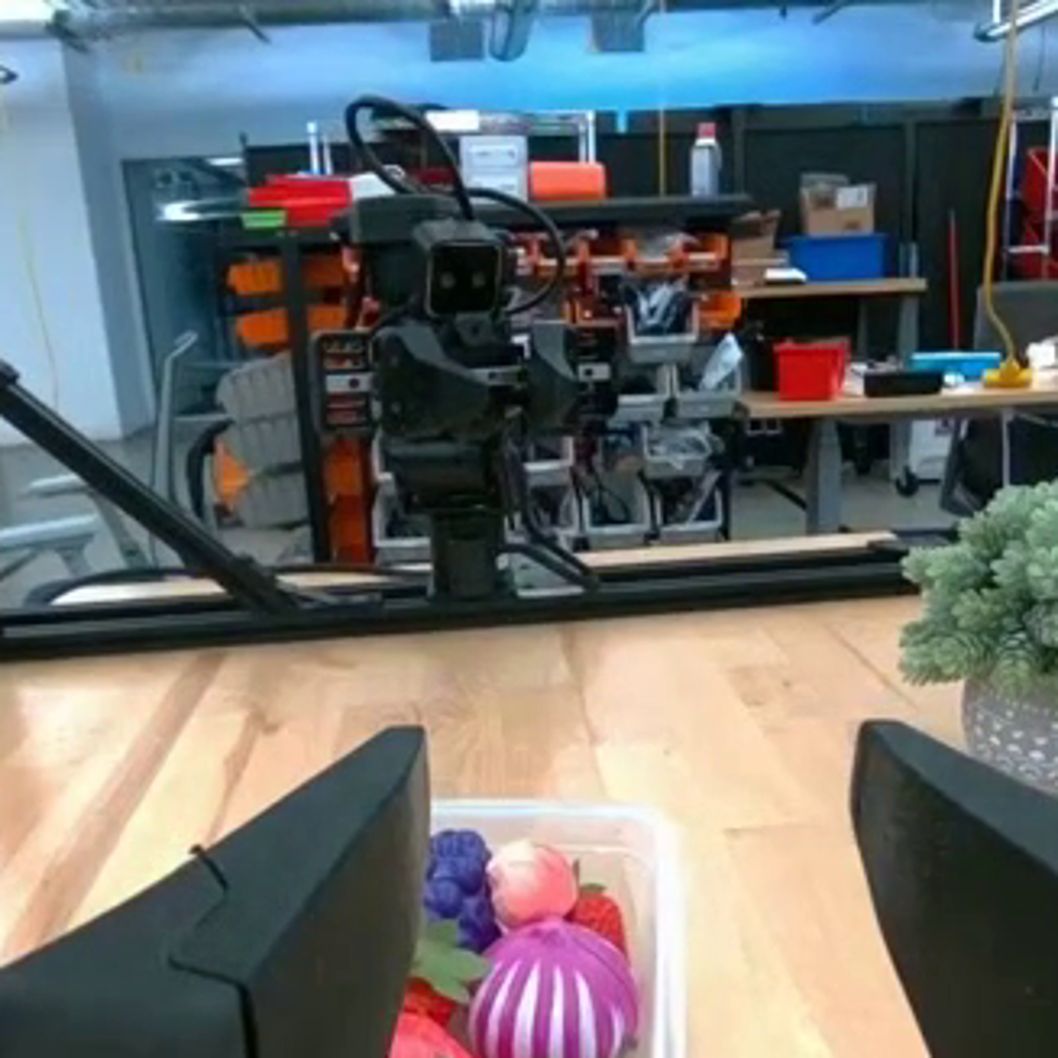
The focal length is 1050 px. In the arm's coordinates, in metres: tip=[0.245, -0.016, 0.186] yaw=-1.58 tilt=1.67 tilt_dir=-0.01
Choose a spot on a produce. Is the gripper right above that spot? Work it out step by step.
Produce: at (532, 991)
Going straight down, the gripper lands: below the image
Offset right in the image ≈ -0.022 m
Offset up in the image ≈ 0.168 m
Image right, in the arm's axes = (cos(yaw), sin(yaw)) = (cos(-1.58), sin(-1.58)) = (-0.009, -1.000)
Image up, in the arm's axes = (-sin(yaw), cos(yaw)) = (1.000, -0.009)
Move = offset right · image right + offset up · image up = -0.022 · (-0.009, -1.000) + 0.168 · (1.000, -0.009) = (0.168, 0.020) m
Goal = tip + move = (0.245, -0.016) + (0.168, 0.020) = (0.413, 0.004) m
Length of the move = √(0.168² + 0.020²) = 0.169 m
Lined up (within 0.02 m)? 0.169 ≥ 0.02, so no
